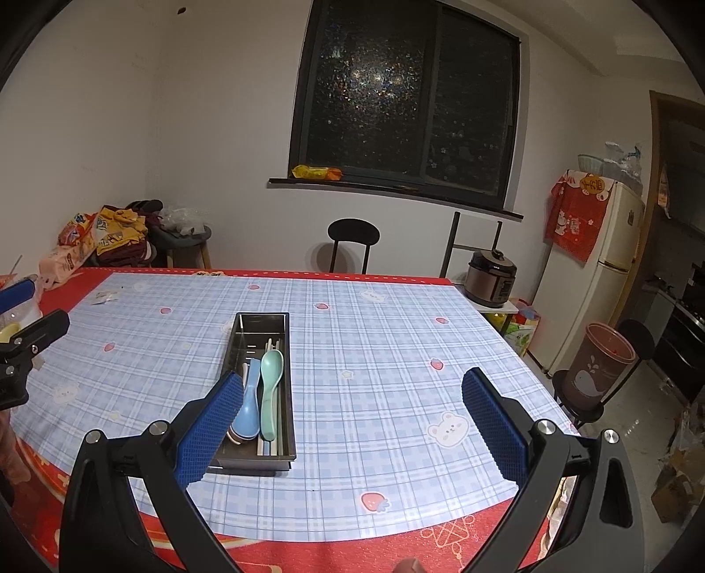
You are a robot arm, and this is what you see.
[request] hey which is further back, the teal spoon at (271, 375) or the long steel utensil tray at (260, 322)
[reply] the long steel utensil tray
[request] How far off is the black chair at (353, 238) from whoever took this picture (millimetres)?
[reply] around 1266 millimetres
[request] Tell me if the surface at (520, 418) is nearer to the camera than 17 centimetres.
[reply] yes
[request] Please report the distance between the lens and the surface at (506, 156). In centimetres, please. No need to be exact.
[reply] around 146 centimetres
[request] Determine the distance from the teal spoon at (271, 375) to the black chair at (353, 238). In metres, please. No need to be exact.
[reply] around 0.99 metres
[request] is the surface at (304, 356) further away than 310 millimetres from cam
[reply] yes
